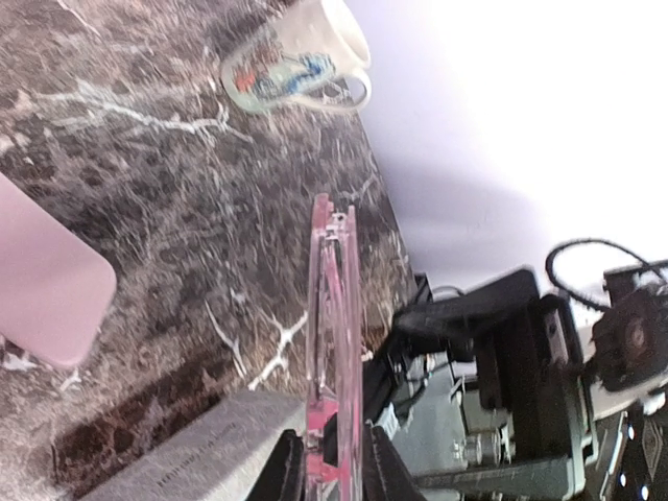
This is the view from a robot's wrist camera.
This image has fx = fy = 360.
What depth does the camera see pixel (558, 41) at?
1) 1046 millimeters
2) 511 millimeters
2) 511 millimeters
Report the point-to-point distance between pixel (525, 173) and pixel (68, 63).
1) 734 millimeters
2) 367 millimeters
1) 734 millimeters
Please tell me the depth of pixel (555, 56) as seen from the camera.
1) 293 millimeters
2) 526 millimeters
3) 1692 millimeters
4) 943 millimeters
2) 526 millimeters
What is the distance between the camera and pixel (350, 382)?
1) 94 millimeters
2) 48 millimeters
1) 94 millimeters
